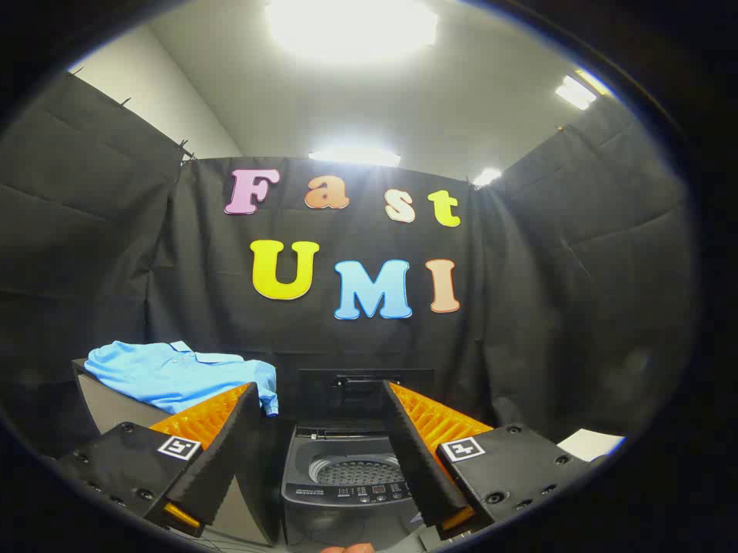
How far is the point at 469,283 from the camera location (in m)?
1.28

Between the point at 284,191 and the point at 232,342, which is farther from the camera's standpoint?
the point at 284,191

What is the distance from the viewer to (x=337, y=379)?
573 millimetres

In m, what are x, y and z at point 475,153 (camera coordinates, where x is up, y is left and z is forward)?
(1.753, -1.410, 2.617)

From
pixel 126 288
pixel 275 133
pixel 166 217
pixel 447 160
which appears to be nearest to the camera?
pixel 126 288

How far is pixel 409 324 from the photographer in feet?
3.74

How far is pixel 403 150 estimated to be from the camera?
2.74 metres

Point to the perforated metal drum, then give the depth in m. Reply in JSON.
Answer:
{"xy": [363, 470], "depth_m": 0.399}

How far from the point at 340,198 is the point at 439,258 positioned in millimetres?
624

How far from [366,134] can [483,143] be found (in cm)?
140.7

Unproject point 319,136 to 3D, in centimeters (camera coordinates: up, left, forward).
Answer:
(191.5, 50.3, 250.7)

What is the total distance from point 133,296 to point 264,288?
623 millimetres

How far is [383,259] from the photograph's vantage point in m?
1.21

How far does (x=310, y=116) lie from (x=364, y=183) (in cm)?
172.1

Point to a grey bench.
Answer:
(109, 407)

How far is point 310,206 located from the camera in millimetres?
1224

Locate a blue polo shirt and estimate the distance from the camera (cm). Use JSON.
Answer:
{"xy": [174, 376], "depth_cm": 30.3}

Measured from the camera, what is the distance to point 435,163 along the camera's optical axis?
2.94 m

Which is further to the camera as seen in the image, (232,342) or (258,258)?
(258,258)

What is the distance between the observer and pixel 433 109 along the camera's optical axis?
1.99m
